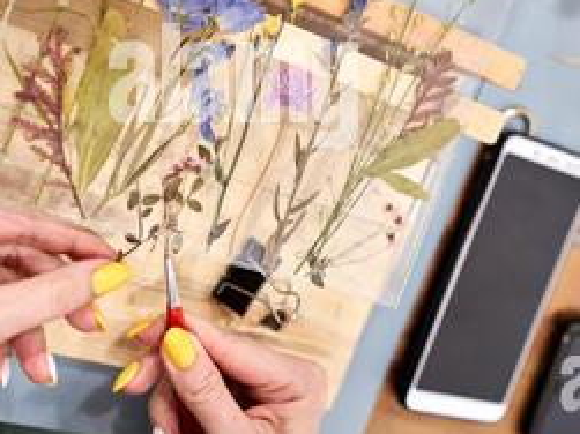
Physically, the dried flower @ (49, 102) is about 3.5 in in length.
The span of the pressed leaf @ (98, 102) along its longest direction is 3.6 in.
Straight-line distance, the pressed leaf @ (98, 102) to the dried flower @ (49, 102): 0.9 in.
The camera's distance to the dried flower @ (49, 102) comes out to 28.5 in.
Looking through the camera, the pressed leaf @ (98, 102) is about 28.5 in away.
